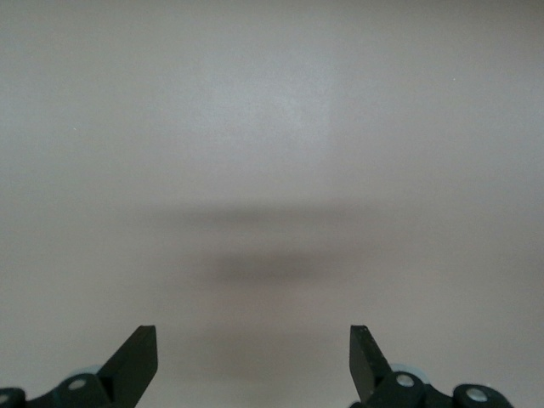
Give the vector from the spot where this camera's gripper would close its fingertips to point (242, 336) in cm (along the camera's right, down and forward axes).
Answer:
(-4.2, 15.0, 37.7)

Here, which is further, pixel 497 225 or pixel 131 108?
pixel 497 225

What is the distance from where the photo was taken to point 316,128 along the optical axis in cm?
49.0

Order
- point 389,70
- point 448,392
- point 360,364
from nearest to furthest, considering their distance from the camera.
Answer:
point 360,364 → point 389,70 → point 448,392

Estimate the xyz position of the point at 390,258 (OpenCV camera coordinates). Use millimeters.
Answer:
(185, 81, 523)

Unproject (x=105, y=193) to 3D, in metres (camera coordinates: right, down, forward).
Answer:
(-0.258, -0.022, 0.501)

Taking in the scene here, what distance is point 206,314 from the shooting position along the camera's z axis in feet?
1.75

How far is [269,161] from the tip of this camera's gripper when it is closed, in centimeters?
35.8

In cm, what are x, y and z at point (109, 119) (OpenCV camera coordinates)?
(-24.5, -13.1, 48.4)

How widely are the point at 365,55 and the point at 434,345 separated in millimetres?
477

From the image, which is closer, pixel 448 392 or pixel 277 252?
pixel 277 252

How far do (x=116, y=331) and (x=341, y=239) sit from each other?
1.301ft

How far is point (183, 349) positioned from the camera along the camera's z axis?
54.4 cm

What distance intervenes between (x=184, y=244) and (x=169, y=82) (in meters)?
0.24

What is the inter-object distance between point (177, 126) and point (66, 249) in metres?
0.26

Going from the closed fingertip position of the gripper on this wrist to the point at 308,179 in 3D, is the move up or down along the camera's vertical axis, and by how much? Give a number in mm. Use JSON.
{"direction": "up", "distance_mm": 105}

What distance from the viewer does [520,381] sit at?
0.56 m

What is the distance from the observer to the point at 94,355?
21.42 inches

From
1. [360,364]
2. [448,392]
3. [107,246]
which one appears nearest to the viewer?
[360,364]

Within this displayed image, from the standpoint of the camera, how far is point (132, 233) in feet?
1.68

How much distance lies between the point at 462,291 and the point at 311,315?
0.25m

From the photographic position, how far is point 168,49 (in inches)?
18.45

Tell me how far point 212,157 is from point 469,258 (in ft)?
1.44

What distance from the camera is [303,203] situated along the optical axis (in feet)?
1.67

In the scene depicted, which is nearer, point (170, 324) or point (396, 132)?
point (396, 132)

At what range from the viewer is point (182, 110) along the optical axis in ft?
1.58

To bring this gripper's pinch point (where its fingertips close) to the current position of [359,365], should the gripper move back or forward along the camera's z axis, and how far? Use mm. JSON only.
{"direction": "back", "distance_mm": 31}
